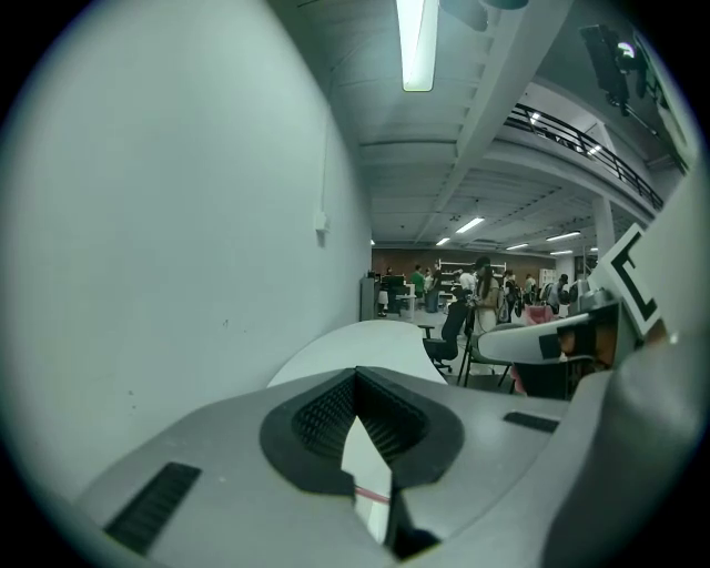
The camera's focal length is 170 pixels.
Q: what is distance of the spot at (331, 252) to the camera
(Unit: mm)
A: Around 976 millimeters.
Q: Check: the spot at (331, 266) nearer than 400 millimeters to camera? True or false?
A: False.
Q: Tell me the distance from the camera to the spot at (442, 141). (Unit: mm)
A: Around 1400 millimeters.
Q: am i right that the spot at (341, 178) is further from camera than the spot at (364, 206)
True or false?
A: False.
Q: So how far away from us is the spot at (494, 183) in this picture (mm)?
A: Around 2010 millimeters.
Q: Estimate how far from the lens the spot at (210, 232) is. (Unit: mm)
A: Around 282 millimeters.
